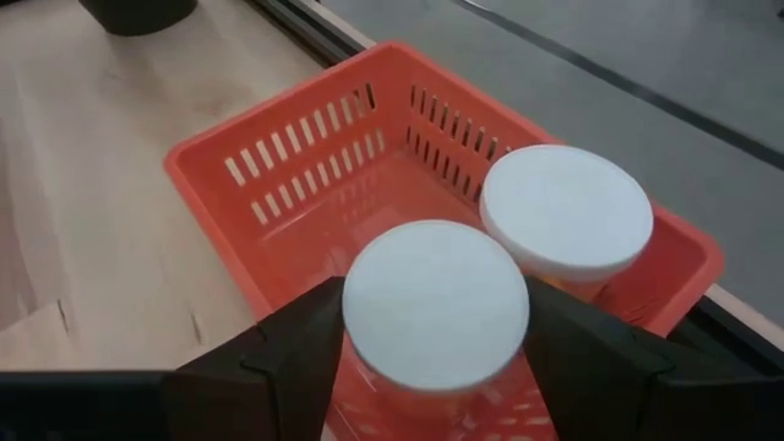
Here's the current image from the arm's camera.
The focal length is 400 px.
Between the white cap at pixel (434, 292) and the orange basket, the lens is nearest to the white cap.
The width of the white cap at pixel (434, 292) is 0.04m.
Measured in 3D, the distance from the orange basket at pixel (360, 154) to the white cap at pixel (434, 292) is 0.12m.
